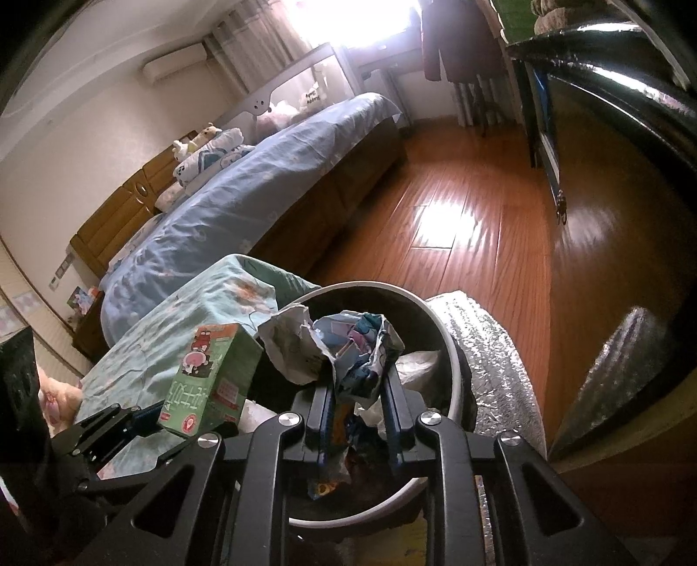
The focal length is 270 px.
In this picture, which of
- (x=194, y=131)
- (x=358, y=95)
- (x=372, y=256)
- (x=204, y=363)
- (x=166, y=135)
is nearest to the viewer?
(x=204, y=363)

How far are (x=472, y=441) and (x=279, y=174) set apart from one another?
3.070 ft

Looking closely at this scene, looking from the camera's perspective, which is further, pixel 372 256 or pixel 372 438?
pixel 372 256

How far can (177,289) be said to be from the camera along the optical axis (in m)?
0.598

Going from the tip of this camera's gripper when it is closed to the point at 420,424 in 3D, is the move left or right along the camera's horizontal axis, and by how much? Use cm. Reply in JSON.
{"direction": "right", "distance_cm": 2.0}

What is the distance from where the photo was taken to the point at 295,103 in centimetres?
174.0

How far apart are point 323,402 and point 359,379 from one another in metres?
0.018

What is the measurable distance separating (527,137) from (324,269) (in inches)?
39.26

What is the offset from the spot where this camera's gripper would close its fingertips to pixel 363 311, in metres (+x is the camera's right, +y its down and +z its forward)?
(0.008, -0.025, 0.120)

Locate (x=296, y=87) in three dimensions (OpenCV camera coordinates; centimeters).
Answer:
(-43.7, -159.8, 152.6)

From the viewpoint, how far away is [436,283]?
82.7 centimetres

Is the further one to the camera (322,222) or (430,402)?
(322,222)

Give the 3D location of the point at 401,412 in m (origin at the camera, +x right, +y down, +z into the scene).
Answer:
(0.016, 0.037, 0.083)

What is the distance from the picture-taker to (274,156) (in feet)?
2.784

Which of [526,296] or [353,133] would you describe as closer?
[526,296]

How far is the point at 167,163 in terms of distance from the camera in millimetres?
2012

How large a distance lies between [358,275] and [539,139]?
0.873 meters

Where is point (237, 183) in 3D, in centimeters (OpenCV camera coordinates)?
(-37.2, -36.9, 74.7)

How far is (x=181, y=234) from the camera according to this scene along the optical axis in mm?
627

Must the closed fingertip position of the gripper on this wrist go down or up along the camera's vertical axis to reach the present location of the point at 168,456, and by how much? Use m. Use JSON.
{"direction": "down", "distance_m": 0.042}

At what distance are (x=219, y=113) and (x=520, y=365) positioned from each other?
3635mm

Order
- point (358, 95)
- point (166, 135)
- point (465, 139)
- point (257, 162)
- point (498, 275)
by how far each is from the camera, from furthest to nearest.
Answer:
point (166, 135)
point (465, 139)
point (358, 95)
point (257, 162)
point (498, 275)

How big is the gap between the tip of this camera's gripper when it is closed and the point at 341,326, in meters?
0.028

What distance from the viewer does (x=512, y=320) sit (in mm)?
620

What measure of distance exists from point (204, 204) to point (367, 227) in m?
0.736

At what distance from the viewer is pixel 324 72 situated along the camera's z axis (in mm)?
1328

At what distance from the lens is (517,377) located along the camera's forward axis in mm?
339
